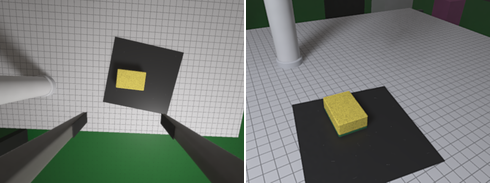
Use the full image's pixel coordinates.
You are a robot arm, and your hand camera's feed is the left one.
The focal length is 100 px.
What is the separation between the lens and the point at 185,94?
426mm

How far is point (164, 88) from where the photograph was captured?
1.386ft

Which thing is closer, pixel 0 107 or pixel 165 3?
pixel 165 3

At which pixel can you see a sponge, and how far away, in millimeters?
(130, 79), 384 millimeters

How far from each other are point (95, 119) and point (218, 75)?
580mm

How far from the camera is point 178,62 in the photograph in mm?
408

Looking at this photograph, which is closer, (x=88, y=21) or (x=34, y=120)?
(x=88, y=21)

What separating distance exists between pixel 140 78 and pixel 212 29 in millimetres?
368

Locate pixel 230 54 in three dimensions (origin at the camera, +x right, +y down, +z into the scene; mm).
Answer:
(465, -157, 400)

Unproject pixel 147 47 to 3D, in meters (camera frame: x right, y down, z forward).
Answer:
(0.107, -0.185, 0.405)

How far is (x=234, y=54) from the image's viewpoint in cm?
39.9

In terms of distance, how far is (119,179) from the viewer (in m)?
1.170

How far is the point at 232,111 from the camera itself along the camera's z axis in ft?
1.406

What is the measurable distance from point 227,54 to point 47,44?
0.759 metres

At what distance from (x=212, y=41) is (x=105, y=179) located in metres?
1.592

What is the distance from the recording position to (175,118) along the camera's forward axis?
0.440 m

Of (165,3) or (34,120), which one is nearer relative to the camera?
(165,3)

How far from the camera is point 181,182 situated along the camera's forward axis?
3.787 ft
